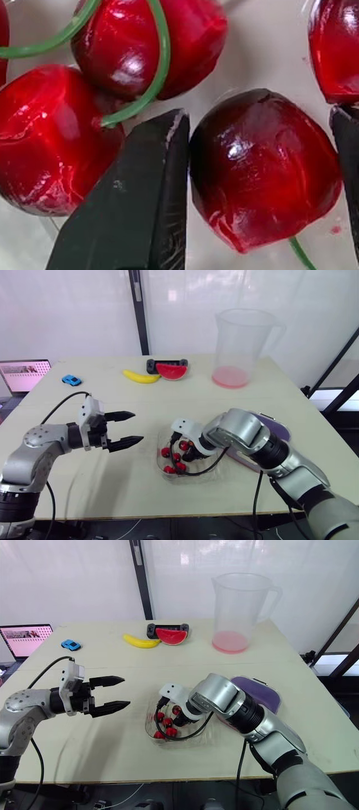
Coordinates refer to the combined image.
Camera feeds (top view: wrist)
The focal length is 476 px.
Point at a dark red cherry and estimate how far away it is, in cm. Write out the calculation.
Pixel: (264, 169)
Edge pixels: (206, 222), (340, 193)
Apparent span = √((340 − 206)² + (222 − 193)²) = 137 px
Actual span ≈ 2.8 cm
Depth = focal length × actual span ÷ apparent span = 476 × 2.8 ÷ 137 = 9.7 cm
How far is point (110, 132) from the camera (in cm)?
10.1
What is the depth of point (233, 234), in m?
0.095
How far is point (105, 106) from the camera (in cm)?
10.2
